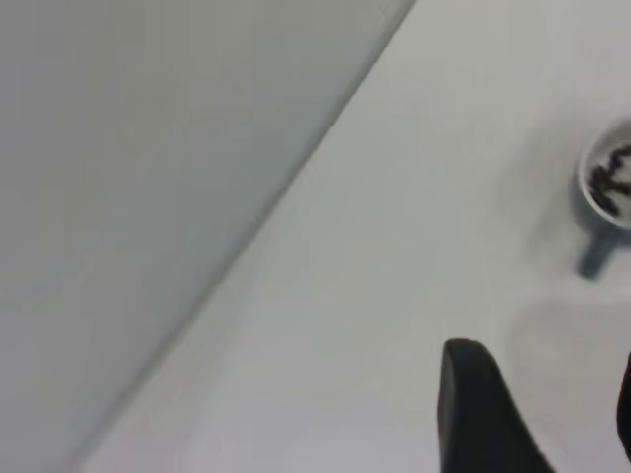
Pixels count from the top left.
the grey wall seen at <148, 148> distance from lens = 463 mm
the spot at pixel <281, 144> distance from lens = 581 mm
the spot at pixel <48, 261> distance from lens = 462 mm
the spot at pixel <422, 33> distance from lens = 580 mm
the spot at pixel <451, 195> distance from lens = 546 mm
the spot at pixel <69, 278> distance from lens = 489 mm
